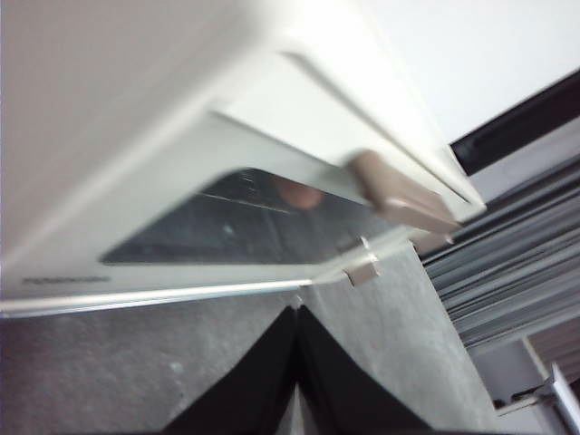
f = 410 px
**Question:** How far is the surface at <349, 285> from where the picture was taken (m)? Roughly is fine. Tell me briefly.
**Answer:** In camera coordinates, the surface at <349, 285> has a depth of 0.58 metres.

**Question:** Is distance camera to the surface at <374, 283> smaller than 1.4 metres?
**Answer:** yes

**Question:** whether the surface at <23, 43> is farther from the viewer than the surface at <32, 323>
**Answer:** no

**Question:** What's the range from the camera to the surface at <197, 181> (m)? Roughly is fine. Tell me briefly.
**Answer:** The range from the camera to the surface at <197, 181> is 0.14 metres.

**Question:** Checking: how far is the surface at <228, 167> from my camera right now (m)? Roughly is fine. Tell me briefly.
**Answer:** The depth of the surface at <228, 167> is 0.14 metres.

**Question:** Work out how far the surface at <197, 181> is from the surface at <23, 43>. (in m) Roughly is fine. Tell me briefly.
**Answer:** The Euclidean distance from the surface at <197, 181> to the surface at <23, 43> measures 0.08 metres.

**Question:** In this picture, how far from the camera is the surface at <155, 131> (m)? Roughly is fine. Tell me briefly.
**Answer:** The camera sees the surface at <155, 131> at a depth of 0.11 metres.

